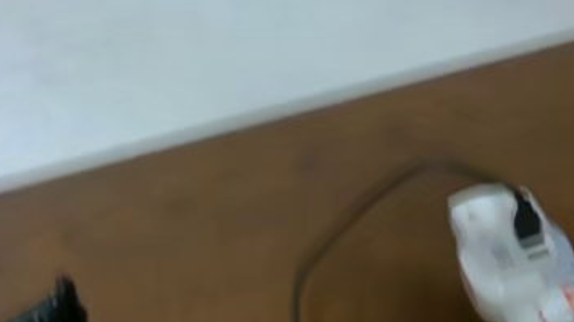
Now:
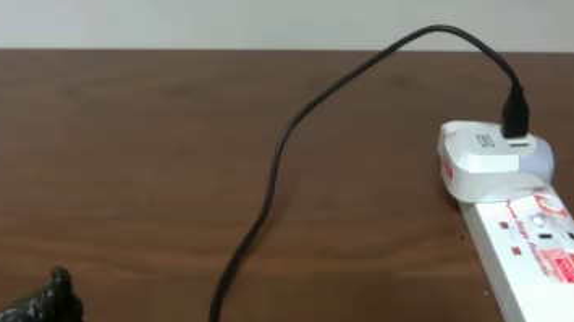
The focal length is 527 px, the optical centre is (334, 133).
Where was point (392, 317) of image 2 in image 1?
out of view
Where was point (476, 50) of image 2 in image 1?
[462, 68]
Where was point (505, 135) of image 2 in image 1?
[520, 236]
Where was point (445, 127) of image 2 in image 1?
[455, 211]
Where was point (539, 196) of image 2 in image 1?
[570, 293]
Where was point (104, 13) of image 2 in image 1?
[73, 130]
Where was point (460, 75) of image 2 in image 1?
[453, 108]
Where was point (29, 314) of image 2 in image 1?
on the gripper
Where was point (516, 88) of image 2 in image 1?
[525, 201]
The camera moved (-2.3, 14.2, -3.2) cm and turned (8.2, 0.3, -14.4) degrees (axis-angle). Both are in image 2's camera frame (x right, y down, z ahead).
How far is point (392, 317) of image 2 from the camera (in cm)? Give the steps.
Same point in image 1: out of view, so can't triangulate
Depth by eye ≈ 29.3 cm
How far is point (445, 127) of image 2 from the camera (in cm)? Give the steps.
Same point in image 1: (455, 211)
Lens distortion: small
Without the rotation = (455, 211) rotated by (-8.2, -0.3, 14.4) degrees = (423, 318)
Shift in y = 318 - 127 = 191 px
Pixels from centre = 318 - 133 = 185 px
Depth = (focal length · move down - pixels from centre · move ahead) / shift = (527 · 14.2 - 185 · (-3.2)) / 191 = (7483.4 - (-592)) / 191 = 8075.4 / 191 = 42.3 cm
